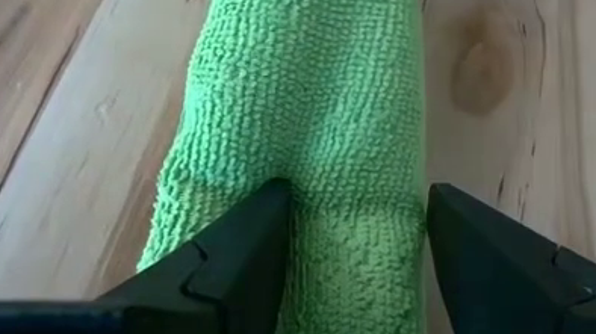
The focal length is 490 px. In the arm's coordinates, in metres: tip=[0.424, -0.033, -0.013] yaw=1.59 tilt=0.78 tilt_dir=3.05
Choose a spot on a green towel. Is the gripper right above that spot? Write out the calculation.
Green towel: pixel (306, 102)
Going straight down, the gripper lands at: (367, 207)
Gap right in the picture ≈ -0.015 m
Gap up in the picture ≈ 0.023 m
Picture right, in the arm's axes = (cos(yaw), sin(yaw)) = (cos(1.59), sin(1.59)) = (-0.019, 1.000)
Picture up, in the arm's axes = (-sin(yaw), cos(yaw)) = (-1.000, -0.019)
Move = gap right * picture right + gap up * picture up = -0.015 * (-0.019, 1.000) + 0.023 * (-1.000, -0.019) = (-0.023, -0.015) m
Goal = tip + move = (0.424, -0.033) + (-0.023, -0.015) = (0.401, -0.048) m
Length of the move = sqrt((-0.023)^2 + (-0.015)^2) = 0.027 m
Lined up (within 0.02 m)? 0.027 >= 0.02, so no
